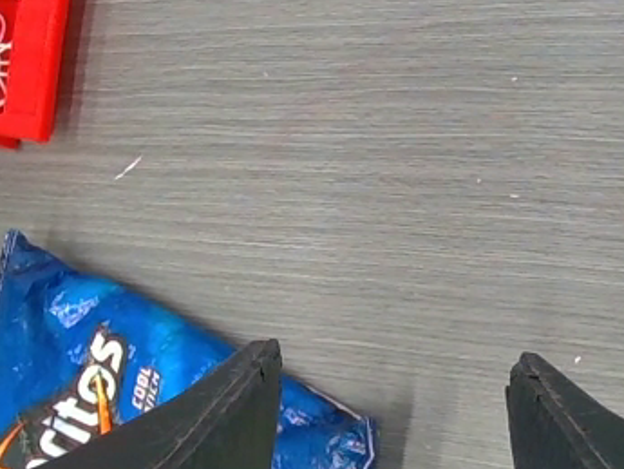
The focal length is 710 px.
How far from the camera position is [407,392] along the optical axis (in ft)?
1.230

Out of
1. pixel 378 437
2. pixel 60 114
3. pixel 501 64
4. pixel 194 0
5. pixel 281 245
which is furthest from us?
pixel 60 114

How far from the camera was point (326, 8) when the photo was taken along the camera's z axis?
1.420 ft

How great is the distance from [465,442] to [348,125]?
189 millimetres

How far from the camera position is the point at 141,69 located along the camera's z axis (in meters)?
0.490

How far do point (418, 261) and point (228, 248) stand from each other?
0.122m

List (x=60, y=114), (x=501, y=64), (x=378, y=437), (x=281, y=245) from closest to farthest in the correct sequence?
(x=378, y=437), (x=501, y=64), (x=281, y=245), (x=60, y=114)

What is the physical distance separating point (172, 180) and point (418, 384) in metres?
0.206

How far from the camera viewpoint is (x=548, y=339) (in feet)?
1.132

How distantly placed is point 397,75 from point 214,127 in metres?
0.122

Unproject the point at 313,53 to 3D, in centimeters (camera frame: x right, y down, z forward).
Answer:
(0.2, -10.7, 43.2)

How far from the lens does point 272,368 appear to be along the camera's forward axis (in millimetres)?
148

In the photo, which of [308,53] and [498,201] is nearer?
[498,201]

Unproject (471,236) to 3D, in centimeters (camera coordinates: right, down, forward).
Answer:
(8.5, 0.1, 37.2)

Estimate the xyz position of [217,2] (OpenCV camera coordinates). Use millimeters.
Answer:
(-58, -147, 470)

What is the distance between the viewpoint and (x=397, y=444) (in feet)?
1.225

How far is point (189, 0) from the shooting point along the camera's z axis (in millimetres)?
481

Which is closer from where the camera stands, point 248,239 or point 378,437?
point 378,437

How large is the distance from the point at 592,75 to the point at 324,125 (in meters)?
0.153

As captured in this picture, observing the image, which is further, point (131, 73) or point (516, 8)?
point (131, 73)

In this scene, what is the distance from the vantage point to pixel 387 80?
1.335ft

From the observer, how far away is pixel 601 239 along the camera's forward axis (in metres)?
0.340

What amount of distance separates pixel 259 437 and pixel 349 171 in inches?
11.42
